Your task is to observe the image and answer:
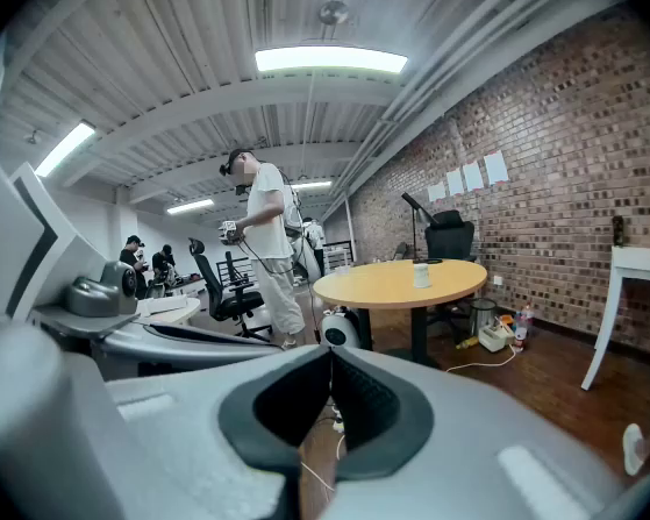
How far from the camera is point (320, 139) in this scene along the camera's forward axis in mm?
3068

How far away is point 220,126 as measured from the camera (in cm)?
208.2

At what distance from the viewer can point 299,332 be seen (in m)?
1.358

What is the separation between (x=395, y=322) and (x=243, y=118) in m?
3.488

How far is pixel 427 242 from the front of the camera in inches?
68.41

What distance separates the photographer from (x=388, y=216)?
11.352 feet

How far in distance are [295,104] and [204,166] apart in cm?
221.4

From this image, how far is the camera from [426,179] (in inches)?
87.25

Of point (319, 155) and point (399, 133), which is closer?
point (399, 133)

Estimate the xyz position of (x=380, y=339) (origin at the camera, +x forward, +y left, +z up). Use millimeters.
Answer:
(1586, -545, -781)

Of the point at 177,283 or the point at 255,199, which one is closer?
the point at 255,199

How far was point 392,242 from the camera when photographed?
11.485ft

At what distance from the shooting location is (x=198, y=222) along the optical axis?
4873 millimetres

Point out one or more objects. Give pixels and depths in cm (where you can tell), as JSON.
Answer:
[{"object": "black office chair", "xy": [218, 284], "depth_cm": 159.1}, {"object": "red brick wall", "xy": [538, 184]}, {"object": "small white cup", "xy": [423, 273], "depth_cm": 64.4}, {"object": "round light-wood tabletop", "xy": [365, 286], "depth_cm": 83.3}]

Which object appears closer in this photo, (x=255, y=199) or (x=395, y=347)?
(x=255, y=199)

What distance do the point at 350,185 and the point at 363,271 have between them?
4.658 metres

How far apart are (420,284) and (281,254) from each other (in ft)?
3.105

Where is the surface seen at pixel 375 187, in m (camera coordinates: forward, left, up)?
(3.806, -1.157, 1.684)
